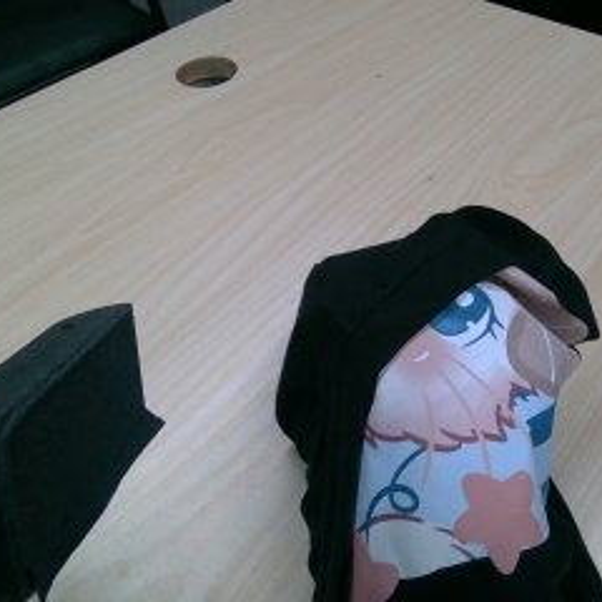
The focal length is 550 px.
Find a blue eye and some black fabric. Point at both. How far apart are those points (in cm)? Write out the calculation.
Blue eye: pixel (465, 319), depth ≈ 16.5 cm
Black fabric: pixel (377, 292), depth ≈ 17.6 cm
Difference across the image ≈ 2.7 cm
Depth difference = 17.6 − 16.5 = 1.1 cm
Straight-line distance = √(difference across the image² + depth difference²) = √(2.7² + 1.1²) = 2.9 cm
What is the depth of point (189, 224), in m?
0.33
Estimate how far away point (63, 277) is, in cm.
30.1
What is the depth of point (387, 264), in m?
0.18
